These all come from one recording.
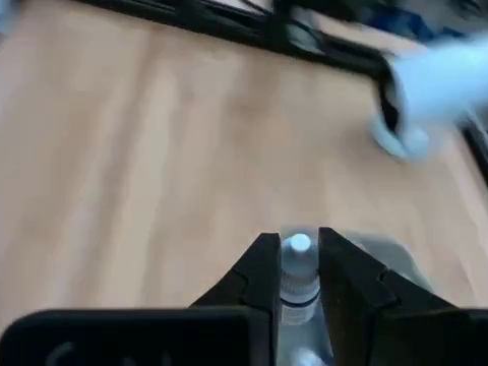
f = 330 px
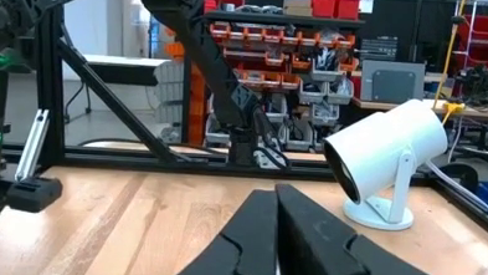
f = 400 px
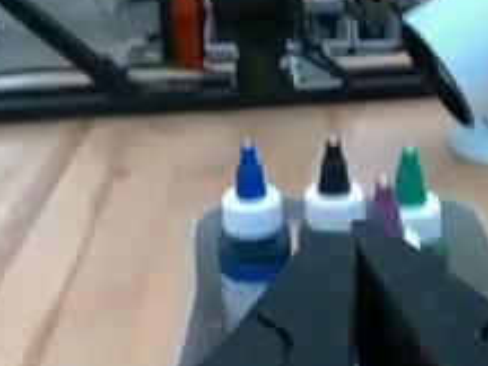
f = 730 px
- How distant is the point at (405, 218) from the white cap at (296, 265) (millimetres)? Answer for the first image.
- I'd say 390 mm.
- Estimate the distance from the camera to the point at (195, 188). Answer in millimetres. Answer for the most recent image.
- 595 mm.
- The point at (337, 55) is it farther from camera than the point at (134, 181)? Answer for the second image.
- yes
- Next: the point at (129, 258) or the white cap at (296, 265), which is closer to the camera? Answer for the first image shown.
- Should be the white cap at (296, 265).
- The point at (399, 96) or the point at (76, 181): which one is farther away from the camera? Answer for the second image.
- The point at (399, 96) is more distant.
